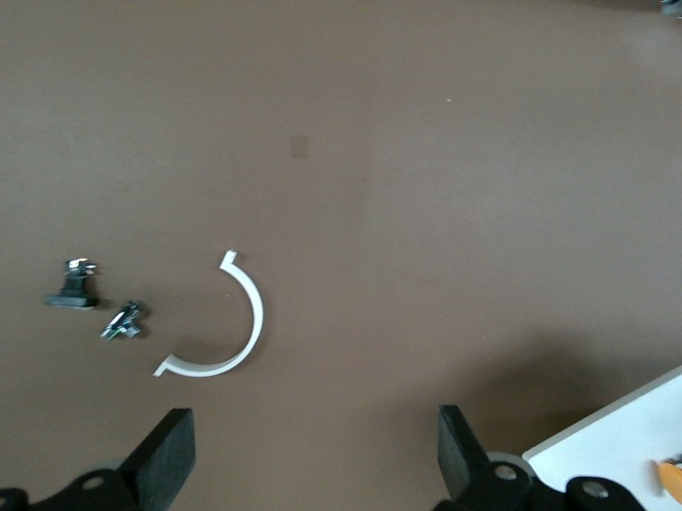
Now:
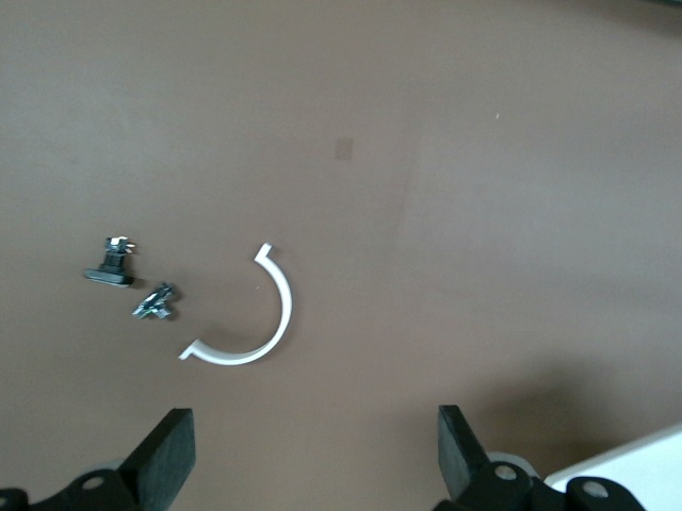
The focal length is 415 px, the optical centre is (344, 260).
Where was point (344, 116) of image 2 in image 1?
[296, 114]
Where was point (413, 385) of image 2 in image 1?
[394, 377]
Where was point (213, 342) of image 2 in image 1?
[187, 355]
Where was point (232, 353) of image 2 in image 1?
[208, 365]
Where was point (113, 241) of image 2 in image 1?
[72, 263]
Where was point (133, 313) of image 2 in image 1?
[101, 335]
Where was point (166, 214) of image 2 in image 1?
[125, 231]
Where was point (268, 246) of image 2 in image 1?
[232, 253]
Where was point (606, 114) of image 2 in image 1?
[555, 88]
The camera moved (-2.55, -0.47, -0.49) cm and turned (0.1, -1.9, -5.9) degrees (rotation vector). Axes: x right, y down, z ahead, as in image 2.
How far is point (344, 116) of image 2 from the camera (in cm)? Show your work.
In image 1: (296, 114)
Lens distortion: small
Corrected for the turn = (296, 114) rotated by (-0.1, 1.9, 5.9) degrees = (325, 112)
Shift in x = 325 - 344 = -19 px
Pixels from centre = 325 - 344 = -19 px
Depth = (focal length × move right - pixels from centre × move ahead) / shift = (415 × (-2.55) - (-19) × (-0.49)) / (-19) = (-1058.25 - 9.31) / (-19) = -1067.56 / (-19) = 56.2 cm
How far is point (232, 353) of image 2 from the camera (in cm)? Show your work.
In image 1: (208, 365)
Lens distortion: small
Corrected for the turn = (208, 365) rotated by (-0.1, 1.9, 5.9) degrees = (213, 351)
Shift in x = 213 - 232 = -19 px
Pixels from centre = 213 - 344 = -131 px
Depth = (focal length × move right - pixels from centre × move ahead) / shift = (415 × (-2.55) - (-131) × (-0.49)) / (-19) = (-1058.25 - 64.19) / (-19) = -1122.44 / (-19) = 59.1 cm
